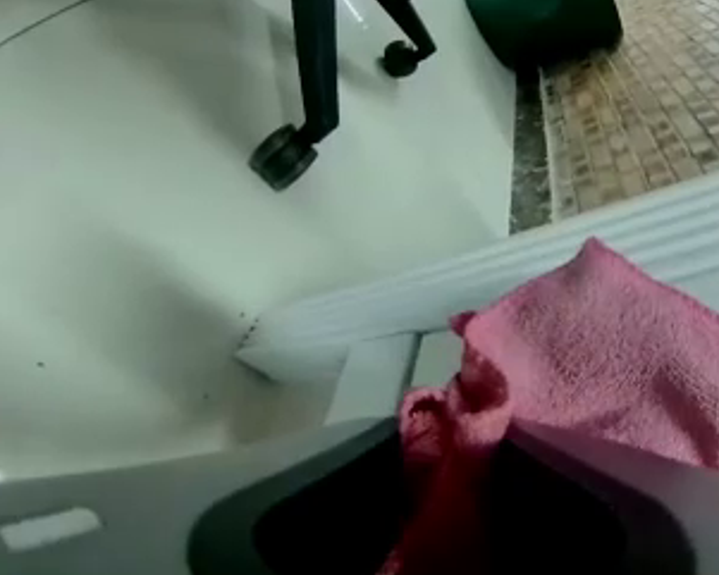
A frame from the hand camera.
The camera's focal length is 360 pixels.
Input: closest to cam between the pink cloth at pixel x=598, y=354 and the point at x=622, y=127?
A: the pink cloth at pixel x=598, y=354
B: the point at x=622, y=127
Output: A: the pink cloth at pixel x=598, y=354
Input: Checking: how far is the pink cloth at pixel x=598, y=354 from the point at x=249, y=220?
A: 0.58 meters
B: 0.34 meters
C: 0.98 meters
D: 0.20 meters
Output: B: 0.34 meters
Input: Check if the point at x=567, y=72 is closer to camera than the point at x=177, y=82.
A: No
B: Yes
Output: A: No
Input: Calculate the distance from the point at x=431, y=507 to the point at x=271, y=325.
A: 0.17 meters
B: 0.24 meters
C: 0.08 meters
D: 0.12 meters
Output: B: 0.24 meters
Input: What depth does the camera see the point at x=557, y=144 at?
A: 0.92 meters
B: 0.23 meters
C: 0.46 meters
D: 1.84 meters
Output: A: 0.92 meters
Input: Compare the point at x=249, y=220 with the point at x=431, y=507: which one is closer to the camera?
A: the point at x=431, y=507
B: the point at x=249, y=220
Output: A: the point at x=431, y=507
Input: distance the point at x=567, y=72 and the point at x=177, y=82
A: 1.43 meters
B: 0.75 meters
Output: A: 1.43 meters
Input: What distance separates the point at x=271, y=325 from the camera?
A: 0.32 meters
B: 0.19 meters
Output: A: 0.32 meters
